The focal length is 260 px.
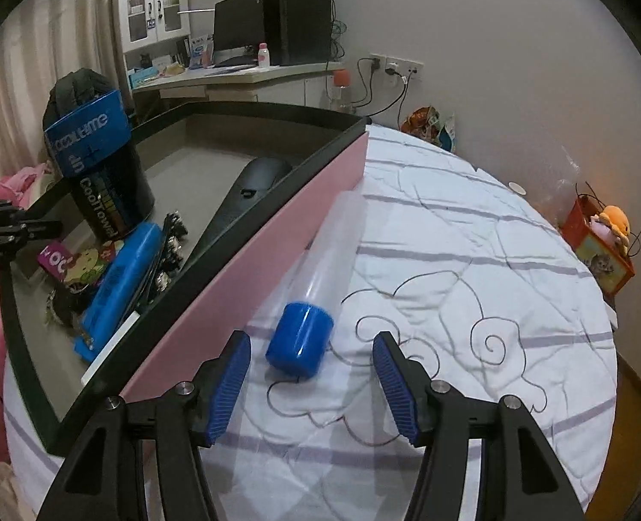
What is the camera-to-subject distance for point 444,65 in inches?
27.24

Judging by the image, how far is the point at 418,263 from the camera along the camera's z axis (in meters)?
0.158

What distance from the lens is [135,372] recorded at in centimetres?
6.6

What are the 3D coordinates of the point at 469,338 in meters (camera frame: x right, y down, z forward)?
(0.081, 0.041, 0.122)

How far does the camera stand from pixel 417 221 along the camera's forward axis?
0.607 feet

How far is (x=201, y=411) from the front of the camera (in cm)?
6.3

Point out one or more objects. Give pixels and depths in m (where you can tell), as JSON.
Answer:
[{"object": "clear tube", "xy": [330, 251]}, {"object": "bed", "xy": [465, 243], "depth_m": 0.172}]

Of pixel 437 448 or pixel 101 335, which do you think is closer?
pixel 437 448

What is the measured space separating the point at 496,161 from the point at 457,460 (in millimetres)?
1065

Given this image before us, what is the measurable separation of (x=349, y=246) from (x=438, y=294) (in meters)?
0.060

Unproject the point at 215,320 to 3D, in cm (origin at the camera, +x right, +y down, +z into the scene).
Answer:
(-4.3, 2.4, 10.1)

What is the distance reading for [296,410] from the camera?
100 millimetres

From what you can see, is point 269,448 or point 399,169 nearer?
point 269,448

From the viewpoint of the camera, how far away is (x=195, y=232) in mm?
167

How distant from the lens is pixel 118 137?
121 mm

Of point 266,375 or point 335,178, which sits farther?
point 335,178

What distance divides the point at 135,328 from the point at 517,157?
1095mm

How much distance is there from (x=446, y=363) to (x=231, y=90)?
0.974 m
